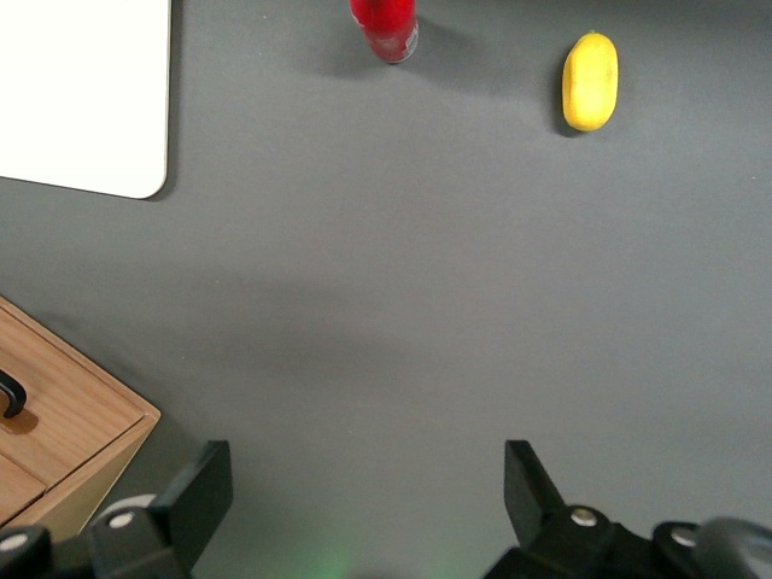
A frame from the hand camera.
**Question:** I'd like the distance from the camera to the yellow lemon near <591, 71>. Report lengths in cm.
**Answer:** approx. 41.6 cm

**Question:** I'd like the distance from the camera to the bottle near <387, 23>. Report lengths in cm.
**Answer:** approx. 35.2 cm

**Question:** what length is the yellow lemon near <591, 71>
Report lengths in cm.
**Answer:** approx. 8.6 cm

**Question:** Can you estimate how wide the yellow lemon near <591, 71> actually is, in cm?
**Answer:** approx. 4.7 cm

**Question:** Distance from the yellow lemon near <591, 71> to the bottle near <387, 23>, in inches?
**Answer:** approx. 7.7 in

